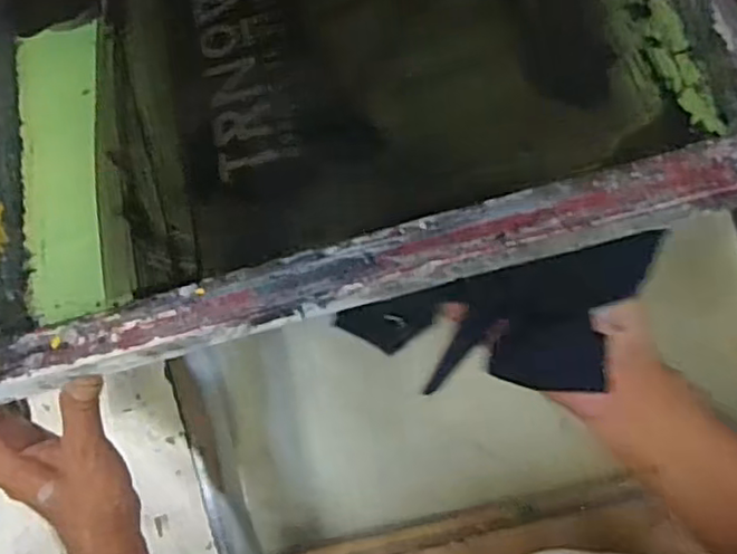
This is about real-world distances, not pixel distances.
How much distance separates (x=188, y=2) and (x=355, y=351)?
29.6 centimetres

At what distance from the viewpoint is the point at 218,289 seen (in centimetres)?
40.4

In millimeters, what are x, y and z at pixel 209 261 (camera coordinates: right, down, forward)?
(-98, -9, 442)

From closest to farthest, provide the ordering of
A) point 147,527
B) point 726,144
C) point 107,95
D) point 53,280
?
point 726,144
point 53,280
point 107,95
point 147,527

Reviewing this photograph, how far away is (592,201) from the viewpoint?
0.385 m

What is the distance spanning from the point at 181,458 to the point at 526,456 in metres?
0.279

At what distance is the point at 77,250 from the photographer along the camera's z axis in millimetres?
462

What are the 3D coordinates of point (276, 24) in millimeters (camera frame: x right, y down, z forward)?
(-65, -178, 506)

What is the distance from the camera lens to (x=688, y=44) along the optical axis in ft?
1.446

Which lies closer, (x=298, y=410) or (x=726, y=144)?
(x=726, y=144)

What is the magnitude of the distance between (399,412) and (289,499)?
4.68 inches

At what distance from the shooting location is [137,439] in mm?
591

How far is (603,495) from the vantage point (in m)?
0.541

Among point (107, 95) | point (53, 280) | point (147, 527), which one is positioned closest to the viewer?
point (53, 280)

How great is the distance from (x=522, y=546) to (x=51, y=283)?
39.3 centimetres

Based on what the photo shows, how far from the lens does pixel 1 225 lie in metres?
0.463

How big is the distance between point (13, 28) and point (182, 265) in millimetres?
244

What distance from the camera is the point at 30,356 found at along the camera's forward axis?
408 millimetres

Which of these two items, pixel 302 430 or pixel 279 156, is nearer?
pixel 279 156

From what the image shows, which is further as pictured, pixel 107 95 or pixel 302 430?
pixel 302 430

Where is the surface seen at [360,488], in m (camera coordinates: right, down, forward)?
(-0.007, 0.177, 0.604)

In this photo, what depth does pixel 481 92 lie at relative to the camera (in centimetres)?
45.2

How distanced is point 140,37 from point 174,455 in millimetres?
327
